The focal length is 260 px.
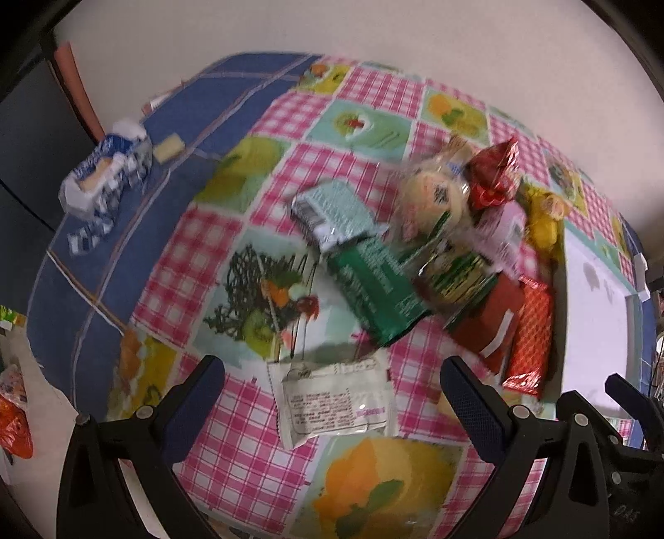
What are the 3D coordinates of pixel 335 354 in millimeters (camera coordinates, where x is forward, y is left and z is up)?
(188, -4, -53)

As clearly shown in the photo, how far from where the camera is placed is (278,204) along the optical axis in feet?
0.753

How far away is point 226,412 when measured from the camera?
0.166m

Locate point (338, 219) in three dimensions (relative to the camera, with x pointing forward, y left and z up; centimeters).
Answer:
(19.5, -0.6, 5.1)

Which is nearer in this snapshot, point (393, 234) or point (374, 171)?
point (393, 234)

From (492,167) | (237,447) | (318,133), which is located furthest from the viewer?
(318,133)

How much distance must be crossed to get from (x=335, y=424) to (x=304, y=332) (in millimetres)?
73

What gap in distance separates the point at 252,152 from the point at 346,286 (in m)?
0.196

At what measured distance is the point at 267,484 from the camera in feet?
0.481

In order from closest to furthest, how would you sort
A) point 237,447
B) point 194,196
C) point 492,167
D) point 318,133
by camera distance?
point 237,447, point 492,167, point 194,196, point 318,133

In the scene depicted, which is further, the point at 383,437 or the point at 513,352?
the point at 513,352

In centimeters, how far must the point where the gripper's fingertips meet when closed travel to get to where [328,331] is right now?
6.3

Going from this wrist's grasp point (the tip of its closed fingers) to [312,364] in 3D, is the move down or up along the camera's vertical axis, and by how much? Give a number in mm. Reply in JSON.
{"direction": "down", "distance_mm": 22}

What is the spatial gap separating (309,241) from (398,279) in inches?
3.33

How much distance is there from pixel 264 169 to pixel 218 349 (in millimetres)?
183

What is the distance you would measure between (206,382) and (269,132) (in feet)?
0.949

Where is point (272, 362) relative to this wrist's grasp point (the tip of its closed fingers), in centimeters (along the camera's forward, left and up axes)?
(5.2, 4.4, -2.5)

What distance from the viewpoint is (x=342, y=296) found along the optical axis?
20.3cm

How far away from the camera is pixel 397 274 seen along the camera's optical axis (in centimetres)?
17.9

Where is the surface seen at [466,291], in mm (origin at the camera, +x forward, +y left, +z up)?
(181, -107, -6)

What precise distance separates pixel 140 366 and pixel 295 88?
1.367 feet

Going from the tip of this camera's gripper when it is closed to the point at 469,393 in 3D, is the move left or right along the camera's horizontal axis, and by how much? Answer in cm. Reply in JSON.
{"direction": "right", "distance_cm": 5.2}

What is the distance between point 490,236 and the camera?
19.9 cm

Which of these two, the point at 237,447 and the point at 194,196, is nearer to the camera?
the point at 237,447

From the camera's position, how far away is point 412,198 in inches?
7.62

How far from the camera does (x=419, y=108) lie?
30.4 cm

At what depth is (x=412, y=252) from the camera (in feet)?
0.628
